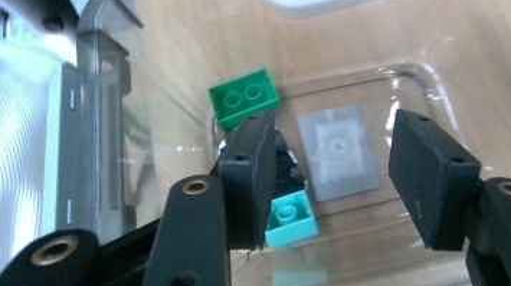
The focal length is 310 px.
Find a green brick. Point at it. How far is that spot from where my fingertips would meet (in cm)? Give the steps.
Where the fingertips would meet: pixel (328, 138), depth ≈ 11.2 cm
Green brick: pixel (243, 97), depth ≈ 24.0 cm
Forward = object depth - fingertip depth = 24.0 - 11.2 = 12.8 cm
Right of the fingertips ≈ -5.4 cm
Down from the fingertips ≈ -2.4 cm
Total distance = √(forward² + right² + down²) = √(12.8² + (-5.4)² + (-2.4)²) = 14.1 cm
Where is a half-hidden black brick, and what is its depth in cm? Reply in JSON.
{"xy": [288, 164], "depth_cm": 21.1}
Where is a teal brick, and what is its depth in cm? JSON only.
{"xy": [290, 216], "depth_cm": 20.5}
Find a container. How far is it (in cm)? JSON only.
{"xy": [107, 13], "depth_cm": 14.6}
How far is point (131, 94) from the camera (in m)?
0.158
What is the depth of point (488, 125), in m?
0.254
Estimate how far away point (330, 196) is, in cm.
23.7
